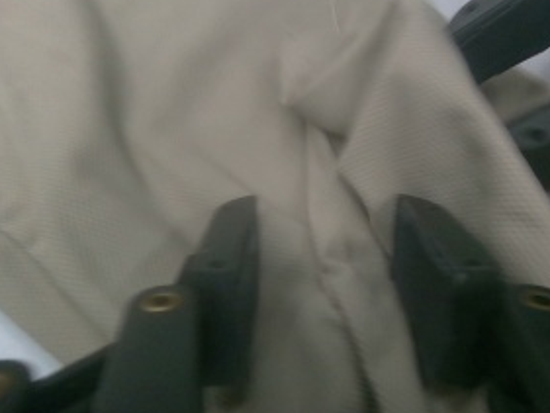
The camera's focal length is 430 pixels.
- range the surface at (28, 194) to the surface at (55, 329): 31mm
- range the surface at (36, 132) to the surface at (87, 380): 67mm
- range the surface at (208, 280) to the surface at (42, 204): 50mm
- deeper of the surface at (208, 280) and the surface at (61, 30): The surface at (61, 30)
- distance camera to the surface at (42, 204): 97mm
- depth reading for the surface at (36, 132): 104mm
